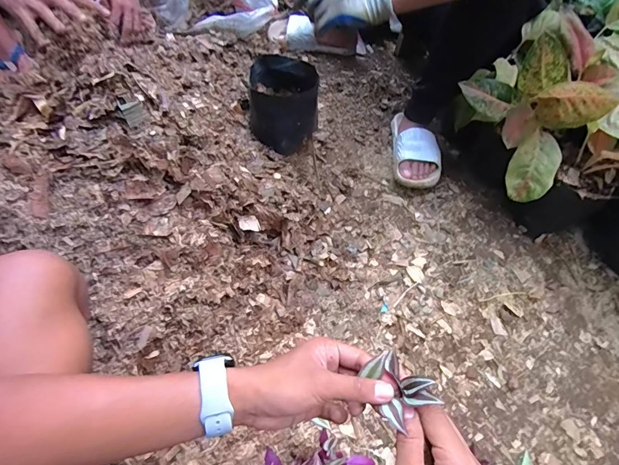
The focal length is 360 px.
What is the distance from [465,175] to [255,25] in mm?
739

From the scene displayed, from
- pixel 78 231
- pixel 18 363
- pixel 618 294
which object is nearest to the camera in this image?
pixel 18 363

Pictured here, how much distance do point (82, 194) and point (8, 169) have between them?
3.99 inches

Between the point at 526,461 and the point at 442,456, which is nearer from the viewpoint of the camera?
the point at 442,456

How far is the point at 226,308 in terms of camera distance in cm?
62.7

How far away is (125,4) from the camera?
0.914m

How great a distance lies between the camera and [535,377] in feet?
2.277

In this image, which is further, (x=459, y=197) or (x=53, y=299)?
(x=459, y=197)

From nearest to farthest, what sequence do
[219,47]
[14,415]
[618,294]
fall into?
[14,415], [618,294], [219,47]

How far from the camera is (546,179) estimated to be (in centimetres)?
73.6

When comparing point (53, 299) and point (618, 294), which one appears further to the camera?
point (618, 294)

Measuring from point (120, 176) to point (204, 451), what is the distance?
0.443 meters

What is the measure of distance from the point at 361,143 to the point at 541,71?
43.3 cm

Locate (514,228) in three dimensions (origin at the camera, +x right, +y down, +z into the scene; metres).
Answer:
(0.498, -0.009, 0.882)

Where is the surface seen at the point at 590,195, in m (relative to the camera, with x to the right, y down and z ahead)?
(0.582, -0.077, 0.751)

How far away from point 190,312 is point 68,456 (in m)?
0.305

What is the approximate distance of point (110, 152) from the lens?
1.858 ft

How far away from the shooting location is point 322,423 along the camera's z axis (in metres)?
0.590

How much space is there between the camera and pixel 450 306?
2.465 ft

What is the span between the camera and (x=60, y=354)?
0.373m

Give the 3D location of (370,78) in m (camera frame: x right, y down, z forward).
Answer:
(0.189, -0.474, 1.120)

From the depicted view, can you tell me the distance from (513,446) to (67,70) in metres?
1.018

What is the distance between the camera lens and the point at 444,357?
0.695m
